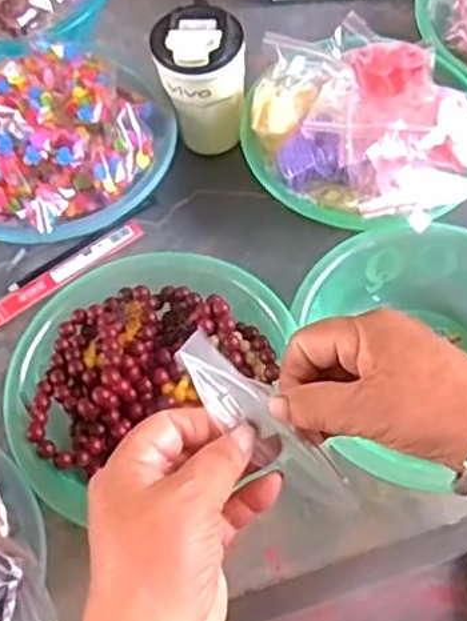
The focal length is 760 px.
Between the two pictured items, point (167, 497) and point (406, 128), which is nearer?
point (167, 497)

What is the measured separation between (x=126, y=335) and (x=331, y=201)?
0.24 meters

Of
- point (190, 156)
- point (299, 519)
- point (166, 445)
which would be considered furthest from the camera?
point (190, 156)

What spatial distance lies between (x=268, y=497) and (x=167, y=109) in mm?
502

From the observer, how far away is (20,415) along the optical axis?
60.6 centimetres

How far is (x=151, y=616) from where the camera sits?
28.5 cm

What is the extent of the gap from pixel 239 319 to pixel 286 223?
146 millimetres

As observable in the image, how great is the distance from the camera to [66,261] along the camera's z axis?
0.75 metres

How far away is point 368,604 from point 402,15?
68.3 centimetres

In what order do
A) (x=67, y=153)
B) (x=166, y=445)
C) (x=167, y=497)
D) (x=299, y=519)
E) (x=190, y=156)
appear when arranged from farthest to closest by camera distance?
(x=190, y=156)
(x=67, y=153)
(x=299, y=519)
(x=166, y=445)
(x=167, y=497)

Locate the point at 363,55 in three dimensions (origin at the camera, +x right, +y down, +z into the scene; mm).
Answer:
(128, -251, 737)

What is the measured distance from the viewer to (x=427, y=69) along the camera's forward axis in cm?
75.4

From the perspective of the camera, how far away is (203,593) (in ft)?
0.99

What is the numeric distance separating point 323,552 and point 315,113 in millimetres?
394

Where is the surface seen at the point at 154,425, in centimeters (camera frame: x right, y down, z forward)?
(-3.6, 5.3, 35.1)

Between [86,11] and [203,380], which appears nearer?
[203,380]

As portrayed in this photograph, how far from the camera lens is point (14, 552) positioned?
0.55m

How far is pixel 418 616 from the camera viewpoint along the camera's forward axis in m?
0.75

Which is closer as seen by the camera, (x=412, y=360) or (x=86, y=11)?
(x=412, y=360)

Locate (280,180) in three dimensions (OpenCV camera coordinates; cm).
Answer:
(4.4, -12.1, 70.3)

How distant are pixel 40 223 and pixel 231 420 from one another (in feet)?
1.28

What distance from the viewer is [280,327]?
25.17 inches

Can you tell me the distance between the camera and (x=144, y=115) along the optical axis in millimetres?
742
